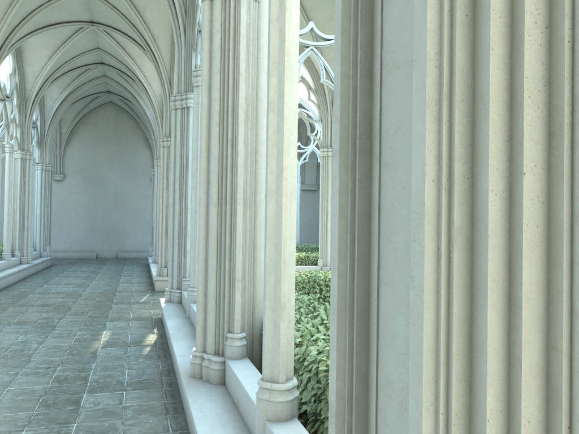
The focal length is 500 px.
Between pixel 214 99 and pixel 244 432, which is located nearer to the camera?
pixel 244 432

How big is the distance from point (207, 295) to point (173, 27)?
627cm

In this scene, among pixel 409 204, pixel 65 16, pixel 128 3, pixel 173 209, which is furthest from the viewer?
pixel 65 16

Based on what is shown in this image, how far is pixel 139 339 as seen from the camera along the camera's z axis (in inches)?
298

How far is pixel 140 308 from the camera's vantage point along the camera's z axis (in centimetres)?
1035

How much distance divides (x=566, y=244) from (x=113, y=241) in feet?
85.1

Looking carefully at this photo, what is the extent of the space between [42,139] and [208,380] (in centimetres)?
1832

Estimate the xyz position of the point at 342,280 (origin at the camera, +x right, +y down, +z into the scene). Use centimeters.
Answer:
(14, 16, 129)

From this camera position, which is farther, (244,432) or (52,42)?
(52,42)

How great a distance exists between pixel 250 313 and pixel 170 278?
475 cm

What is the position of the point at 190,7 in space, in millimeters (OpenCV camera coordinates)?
(-1749, -3691, 8836)

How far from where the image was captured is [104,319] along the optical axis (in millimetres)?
9069

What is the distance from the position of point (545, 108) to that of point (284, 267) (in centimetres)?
227

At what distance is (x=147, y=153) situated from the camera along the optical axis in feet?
83.8

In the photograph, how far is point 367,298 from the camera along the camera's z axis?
128 centimetres

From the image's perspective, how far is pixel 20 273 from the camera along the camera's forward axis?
49.3 ft

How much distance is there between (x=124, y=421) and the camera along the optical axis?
442 centimetres

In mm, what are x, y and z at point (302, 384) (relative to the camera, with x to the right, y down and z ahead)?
(92, 1207, 3611)

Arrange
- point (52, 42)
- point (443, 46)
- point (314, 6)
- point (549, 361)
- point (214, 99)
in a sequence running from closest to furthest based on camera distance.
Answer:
point (549, 361), point (443, 46), point (214, 99), point (314, 6), point (52, 42)

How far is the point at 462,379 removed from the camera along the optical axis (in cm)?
88

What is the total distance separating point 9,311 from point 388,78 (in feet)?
34.3

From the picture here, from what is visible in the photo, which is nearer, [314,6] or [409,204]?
[409,204]

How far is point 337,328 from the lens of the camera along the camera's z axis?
50.6 inches
